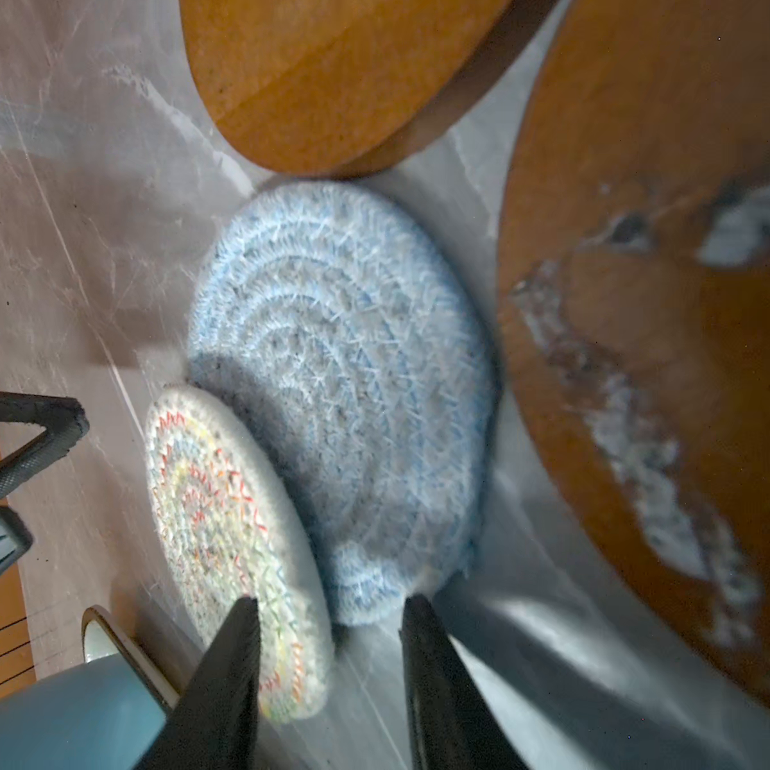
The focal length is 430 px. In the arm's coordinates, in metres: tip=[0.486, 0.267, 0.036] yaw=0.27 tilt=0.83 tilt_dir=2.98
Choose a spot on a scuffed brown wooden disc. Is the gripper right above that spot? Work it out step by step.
Scuffed brown wooden disc: pixel (734, 274)
Where the gripper would land: (369, 591)
Offset right in the image ≈ 0.058 m
Offset up in the image ≈ 0.067 m
Image right, in the arm's axes = (cos(yaw), sin(yaw)) = (cos(0.27), sin(0.27)) = (0.964, 0.267)
Image up, in the arm's axes = (-sin(yaw), cos(yaw)) = (-0.267, 0.964)
Move = offset right × image right + offset up × image up = 0.058 × (0.964, 0.267) + 0.067 × (-0.267, 0.964) = (0.038, 0.080) m
Target = tip + move = (0.486, 0.267) + (0.038, 0.080) = (0.524, 0.347) m
Length of the move = √(0.038² + 0.080²) = 0.089 m
Lined up (within 0.02 m)? 0.089 ≥ 0.02, so no
